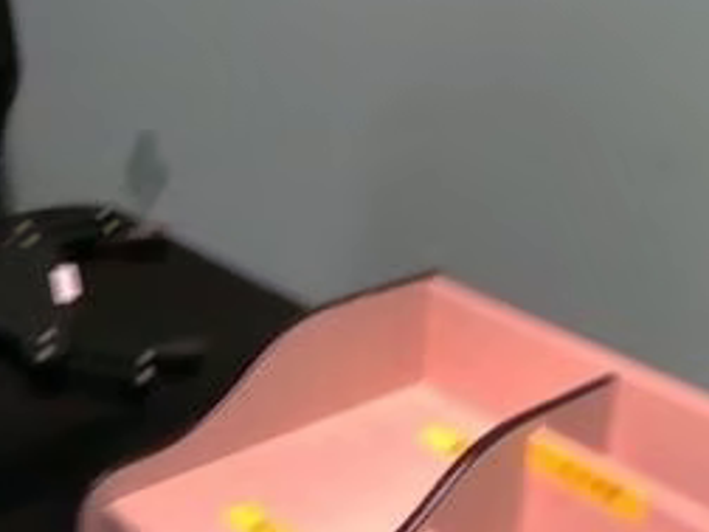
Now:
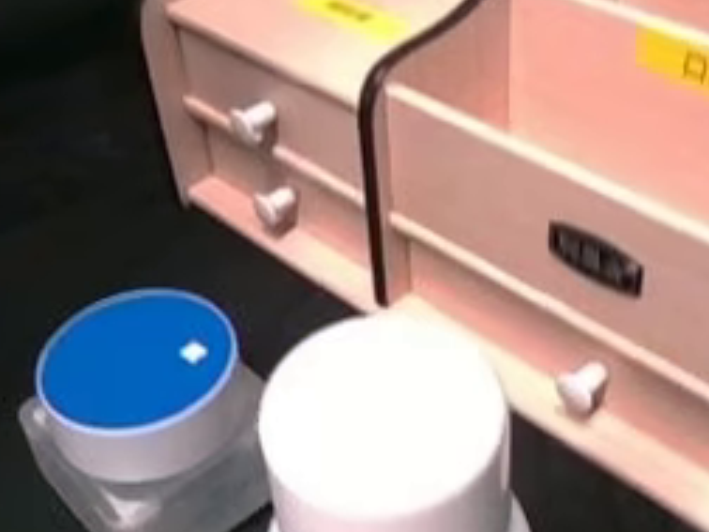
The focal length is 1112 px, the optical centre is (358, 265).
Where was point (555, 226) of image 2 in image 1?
out of view
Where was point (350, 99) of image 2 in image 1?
out of view
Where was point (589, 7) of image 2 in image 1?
out of view
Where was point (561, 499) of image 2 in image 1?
out of view
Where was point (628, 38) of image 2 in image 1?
out of view
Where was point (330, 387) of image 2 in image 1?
out of view
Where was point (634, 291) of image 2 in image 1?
out of view
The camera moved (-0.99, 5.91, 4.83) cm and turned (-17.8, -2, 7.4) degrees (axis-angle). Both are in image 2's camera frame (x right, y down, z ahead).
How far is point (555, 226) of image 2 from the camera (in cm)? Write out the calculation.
In image 1: out of view, so can't triangulate
Estimated depth ≈ 29.7 cm
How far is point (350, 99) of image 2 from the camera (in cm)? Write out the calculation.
In image 1: out of view, so can't triangulate
Estimated depth ≈ 33.7 cm
